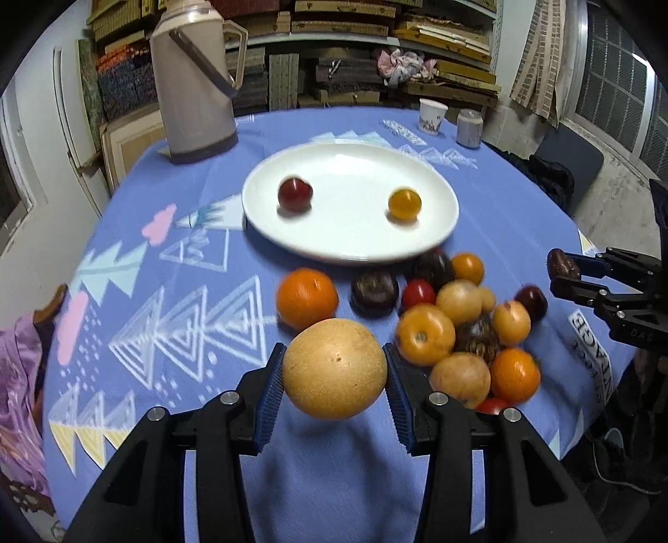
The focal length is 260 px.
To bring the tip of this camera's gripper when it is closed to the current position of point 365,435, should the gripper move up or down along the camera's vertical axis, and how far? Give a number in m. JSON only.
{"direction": "down", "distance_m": 0.067}

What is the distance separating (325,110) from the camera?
24.22 inches

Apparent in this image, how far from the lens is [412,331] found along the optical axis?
17.2 cm

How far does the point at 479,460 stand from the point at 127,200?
0.584 metres

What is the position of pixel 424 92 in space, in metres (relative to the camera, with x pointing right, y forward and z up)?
(0.514, 1.106, 1.099)

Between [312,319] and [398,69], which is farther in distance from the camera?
[398,69]

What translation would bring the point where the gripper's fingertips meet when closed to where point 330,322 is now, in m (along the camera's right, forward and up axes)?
(-0.002, -0.016, 0.018)

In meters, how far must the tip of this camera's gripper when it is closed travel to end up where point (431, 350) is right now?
0.075

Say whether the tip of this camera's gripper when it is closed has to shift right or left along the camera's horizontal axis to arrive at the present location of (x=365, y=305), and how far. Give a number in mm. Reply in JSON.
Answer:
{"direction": "right", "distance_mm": 24}

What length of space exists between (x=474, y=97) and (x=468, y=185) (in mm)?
1442

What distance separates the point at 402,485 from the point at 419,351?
9.6 centimetres

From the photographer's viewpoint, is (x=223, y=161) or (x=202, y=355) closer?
(x=202, y=355)

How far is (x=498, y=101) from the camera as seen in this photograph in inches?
46.24

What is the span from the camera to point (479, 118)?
44.3cm

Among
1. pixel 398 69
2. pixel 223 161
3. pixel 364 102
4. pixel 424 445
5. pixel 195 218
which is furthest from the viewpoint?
pixel 364 102

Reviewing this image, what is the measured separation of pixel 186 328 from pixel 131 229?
219 mm

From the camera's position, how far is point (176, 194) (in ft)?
1.110

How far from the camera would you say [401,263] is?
0.249 m

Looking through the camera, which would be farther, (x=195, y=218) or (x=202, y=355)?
(x=195, y=218)

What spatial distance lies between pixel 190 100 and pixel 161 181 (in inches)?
6.38

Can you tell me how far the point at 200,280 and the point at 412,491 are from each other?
0.843 feet

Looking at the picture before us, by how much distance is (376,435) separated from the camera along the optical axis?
152 millimetres

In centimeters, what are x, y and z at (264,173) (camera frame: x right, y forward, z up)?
(-9.3, 30.6, 14.5)

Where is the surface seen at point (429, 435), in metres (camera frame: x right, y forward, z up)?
(0.027, 0.062, -0.043)

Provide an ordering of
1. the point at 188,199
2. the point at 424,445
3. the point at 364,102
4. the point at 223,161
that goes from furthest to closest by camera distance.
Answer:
1. the point at 364,102
2. the point at 223,161
3. the point at 188,199
4. the point at 424,445

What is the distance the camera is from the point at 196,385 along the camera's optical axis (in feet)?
0.547

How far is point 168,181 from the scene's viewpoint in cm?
36.8
